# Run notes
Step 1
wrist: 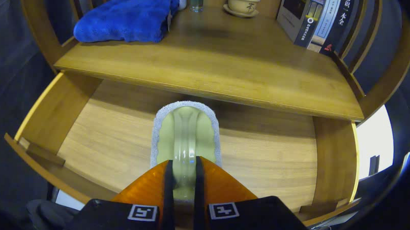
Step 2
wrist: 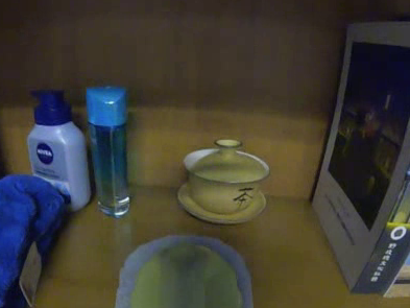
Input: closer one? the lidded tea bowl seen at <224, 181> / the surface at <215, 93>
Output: lidded tea bowl seen at <224, 181>
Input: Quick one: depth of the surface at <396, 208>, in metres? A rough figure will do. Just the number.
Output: 0.20
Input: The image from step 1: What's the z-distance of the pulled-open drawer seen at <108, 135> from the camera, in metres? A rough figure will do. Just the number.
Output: 0.24
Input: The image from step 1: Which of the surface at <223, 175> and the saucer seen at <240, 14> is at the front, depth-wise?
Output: surface at <223, 175>
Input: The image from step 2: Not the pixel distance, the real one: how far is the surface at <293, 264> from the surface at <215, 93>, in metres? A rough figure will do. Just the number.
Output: 0.22
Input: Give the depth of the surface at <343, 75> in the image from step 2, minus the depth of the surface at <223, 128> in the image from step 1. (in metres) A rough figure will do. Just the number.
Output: 0.04
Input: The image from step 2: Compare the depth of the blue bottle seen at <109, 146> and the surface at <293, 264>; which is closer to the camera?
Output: surface at <293, 264>
